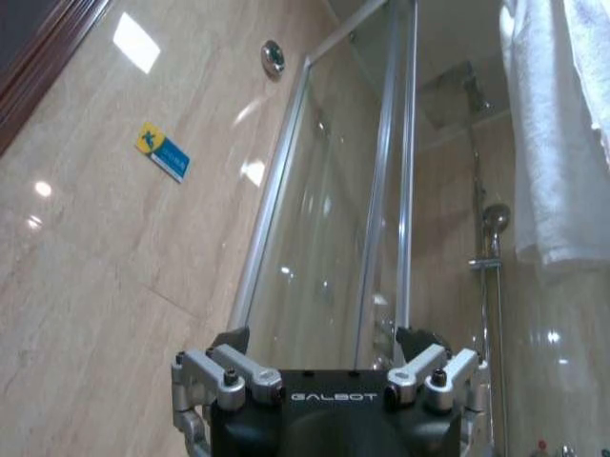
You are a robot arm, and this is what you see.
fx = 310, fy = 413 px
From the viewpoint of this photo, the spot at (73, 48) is 63.8 centimetres away.
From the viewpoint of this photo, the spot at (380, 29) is 96.6 centimetres away.
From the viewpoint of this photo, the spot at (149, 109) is 74.0 centimetres away.
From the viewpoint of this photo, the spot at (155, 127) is 74.6 centimetres away.
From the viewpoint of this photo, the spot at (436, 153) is 172.4 centimetres away.
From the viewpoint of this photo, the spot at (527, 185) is 54.8 centimetres away.
